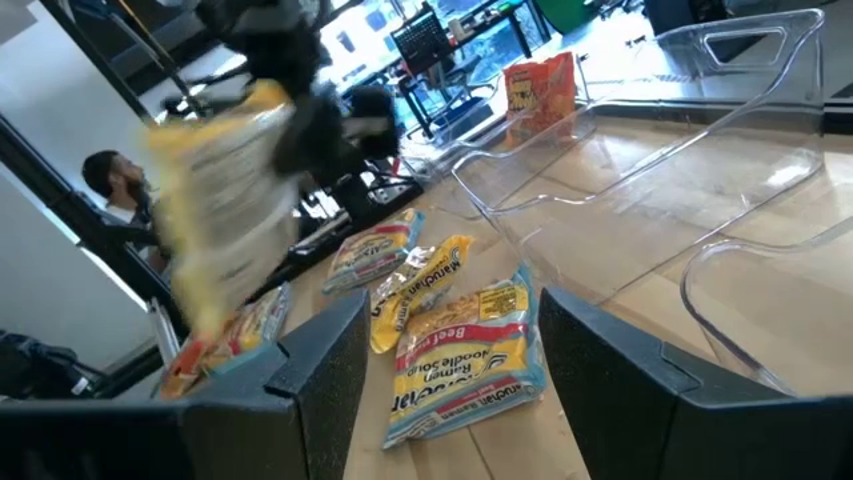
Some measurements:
the yellow Maruchan noodle packet near (419, 282) from gripper fingertips: 28.4 centimetres
